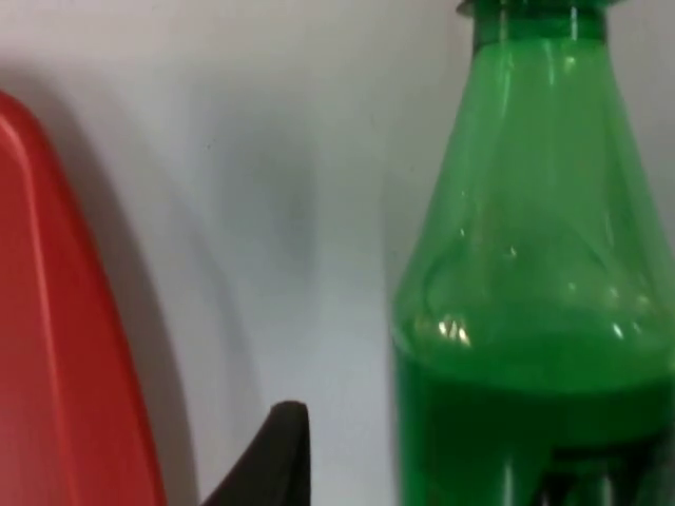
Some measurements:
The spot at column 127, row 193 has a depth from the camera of 17.1 cm.
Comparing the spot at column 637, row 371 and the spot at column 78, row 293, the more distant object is the spot at column 78, row 293.
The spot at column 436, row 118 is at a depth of 16.2 cm.
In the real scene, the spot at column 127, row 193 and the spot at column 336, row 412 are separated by 8.1 cm, point to point.
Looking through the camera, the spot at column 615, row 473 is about 11.1 cm away.
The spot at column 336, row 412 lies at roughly 17.6 cm from the camera.
